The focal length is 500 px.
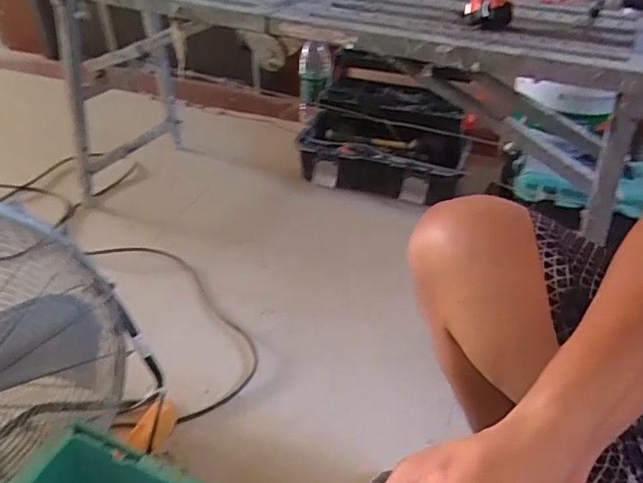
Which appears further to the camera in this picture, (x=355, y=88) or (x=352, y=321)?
(x=355, y=88)

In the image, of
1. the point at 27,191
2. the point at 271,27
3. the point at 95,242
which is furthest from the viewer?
the point at 27,191

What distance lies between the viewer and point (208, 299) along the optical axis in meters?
1.09

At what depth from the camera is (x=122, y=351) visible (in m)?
0.79

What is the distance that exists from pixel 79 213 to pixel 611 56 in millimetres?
1235

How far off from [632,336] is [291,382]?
2.372 feet

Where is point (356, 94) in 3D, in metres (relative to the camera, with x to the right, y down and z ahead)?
(0.105, -0.438, 1.511)

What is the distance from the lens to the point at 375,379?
3.251ft

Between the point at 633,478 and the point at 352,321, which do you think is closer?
the point at 633,478

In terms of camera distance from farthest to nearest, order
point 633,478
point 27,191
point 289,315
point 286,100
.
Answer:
point 286,100, point 27,191, point 289,315, point 633,478

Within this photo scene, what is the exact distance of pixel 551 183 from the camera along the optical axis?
1.17 m

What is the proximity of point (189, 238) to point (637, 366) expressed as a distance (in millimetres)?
1033

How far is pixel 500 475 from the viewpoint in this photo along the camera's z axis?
27.2cm

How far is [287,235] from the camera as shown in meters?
1.23

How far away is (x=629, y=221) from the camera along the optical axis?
1.08 meters

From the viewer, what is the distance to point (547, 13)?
827 millimetres

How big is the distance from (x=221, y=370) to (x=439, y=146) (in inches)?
33.43

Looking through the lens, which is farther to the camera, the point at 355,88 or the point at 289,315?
the point at 355,88

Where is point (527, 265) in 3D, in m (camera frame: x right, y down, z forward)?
(0.175, 0.020, 0.436)

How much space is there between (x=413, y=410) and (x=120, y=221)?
854 millimetres

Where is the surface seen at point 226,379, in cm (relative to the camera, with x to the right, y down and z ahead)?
(-18.1, 26.2, 95.3)

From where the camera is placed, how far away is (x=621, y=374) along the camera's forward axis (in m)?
0.32

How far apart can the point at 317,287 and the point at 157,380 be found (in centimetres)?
40.5
